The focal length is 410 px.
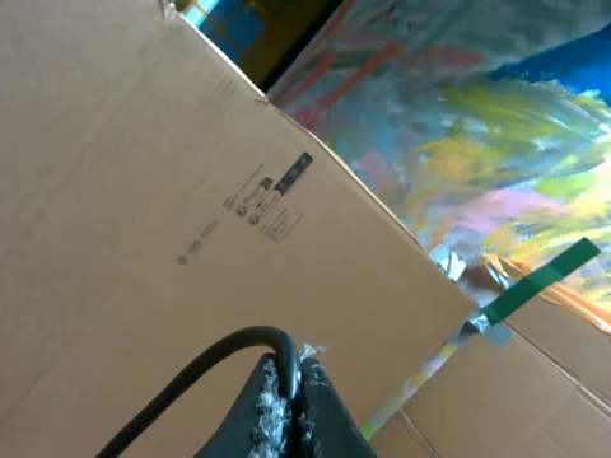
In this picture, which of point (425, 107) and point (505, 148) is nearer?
point (505, 148)

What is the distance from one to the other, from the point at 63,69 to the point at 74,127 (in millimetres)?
57

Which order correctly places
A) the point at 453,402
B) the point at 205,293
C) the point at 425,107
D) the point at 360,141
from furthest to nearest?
the point at 360,141
the point at 425,107
the point at 453,402
the point at 205,293

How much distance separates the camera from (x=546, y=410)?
0.793m

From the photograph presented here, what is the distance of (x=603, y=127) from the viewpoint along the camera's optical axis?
0.994m

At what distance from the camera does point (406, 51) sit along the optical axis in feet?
5.233

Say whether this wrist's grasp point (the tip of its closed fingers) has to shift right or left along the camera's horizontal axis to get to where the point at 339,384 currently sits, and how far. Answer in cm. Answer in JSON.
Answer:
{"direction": "right", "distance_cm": 7.1}

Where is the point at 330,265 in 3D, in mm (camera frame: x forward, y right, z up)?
(662, 39, -58)

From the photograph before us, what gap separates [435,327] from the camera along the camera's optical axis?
883 mm

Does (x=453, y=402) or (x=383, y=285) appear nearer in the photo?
(x=383, y=285)

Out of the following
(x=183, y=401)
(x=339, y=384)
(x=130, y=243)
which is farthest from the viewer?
(x=339, y=384)

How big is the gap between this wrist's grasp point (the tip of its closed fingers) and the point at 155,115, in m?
0.417

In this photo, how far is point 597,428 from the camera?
28.94 inches

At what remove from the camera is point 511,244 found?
3.252 feet

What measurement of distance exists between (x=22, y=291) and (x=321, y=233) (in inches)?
15.38

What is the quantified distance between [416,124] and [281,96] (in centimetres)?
90.6

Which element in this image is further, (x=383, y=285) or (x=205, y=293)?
(x=383, y=285)

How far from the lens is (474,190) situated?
1.123m

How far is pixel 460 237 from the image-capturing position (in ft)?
3.551

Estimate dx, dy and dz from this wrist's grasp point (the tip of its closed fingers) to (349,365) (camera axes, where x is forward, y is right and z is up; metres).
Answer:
(0.723, 0.089, -0.237)

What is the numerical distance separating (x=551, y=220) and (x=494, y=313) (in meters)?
0.256

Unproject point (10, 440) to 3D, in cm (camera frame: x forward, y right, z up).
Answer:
(56.0, -41.0, -29.5)

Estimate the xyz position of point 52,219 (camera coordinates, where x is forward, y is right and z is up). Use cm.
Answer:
(44.9, -28.0, 1.1)

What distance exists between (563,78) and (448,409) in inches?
36.01

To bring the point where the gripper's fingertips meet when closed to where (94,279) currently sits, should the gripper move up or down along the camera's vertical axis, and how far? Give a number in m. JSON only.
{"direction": "down", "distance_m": 0.028}

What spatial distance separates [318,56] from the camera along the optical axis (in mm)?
2003

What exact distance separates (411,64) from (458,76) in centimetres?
23.5
